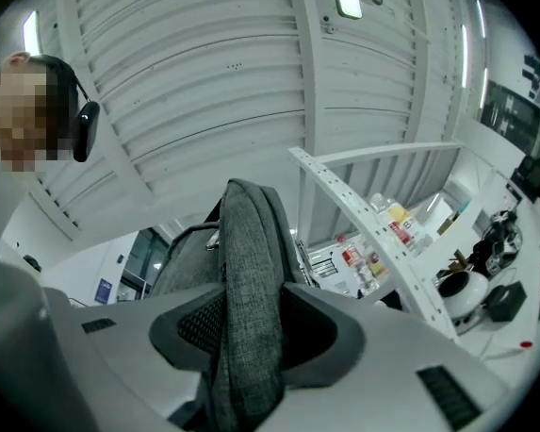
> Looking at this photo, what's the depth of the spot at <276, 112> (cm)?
130cm.
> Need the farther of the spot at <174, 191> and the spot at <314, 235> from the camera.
The spot at <174, 191>.
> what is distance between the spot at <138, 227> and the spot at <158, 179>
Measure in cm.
74cm.
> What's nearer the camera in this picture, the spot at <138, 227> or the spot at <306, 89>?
The spot at <306, 89>.
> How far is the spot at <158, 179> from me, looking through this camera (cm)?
138cm.
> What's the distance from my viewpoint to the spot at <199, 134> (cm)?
122cm.
